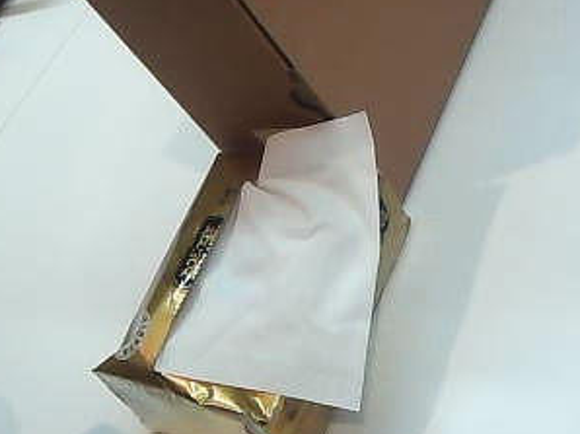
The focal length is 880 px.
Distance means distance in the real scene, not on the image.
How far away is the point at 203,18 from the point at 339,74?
7.0 cm

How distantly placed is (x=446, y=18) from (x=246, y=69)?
135 mm

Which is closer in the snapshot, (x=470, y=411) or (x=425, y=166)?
(x=470, y=411)

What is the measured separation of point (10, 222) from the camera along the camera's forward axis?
2.136ft

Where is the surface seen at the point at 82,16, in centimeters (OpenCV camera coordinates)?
(-19.9, -19.2, 82.8)

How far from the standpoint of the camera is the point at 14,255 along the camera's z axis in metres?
0.618

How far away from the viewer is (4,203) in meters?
0.674

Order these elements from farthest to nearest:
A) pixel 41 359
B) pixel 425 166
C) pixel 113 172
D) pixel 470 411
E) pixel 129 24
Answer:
1. pixel 113 172
2. pixel 41 359
3. pixel 425 166
4. pixel 129 24
5. pixel 470 411

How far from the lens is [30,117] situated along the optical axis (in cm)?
74.7

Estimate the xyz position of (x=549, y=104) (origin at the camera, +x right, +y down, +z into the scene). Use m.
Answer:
(0.128, -0.056, 0.444)

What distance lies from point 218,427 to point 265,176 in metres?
0.115

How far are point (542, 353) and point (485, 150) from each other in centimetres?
12.0

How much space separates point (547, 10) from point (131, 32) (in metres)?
0.231

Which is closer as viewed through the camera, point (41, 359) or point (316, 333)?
point (316, 333)

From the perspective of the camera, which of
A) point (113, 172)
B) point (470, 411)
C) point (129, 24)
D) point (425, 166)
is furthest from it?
point (113, 172)

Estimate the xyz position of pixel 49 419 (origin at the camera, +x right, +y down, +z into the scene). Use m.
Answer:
(-0.132, 0.111, 0.492)

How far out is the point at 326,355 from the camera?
362 mm

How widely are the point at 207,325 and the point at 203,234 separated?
0.050 metres

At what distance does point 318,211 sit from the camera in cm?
39.0

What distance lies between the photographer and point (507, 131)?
0.448m

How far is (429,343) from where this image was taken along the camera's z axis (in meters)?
0.394

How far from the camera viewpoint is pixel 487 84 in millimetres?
475

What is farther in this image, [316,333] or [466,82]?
[466,82]
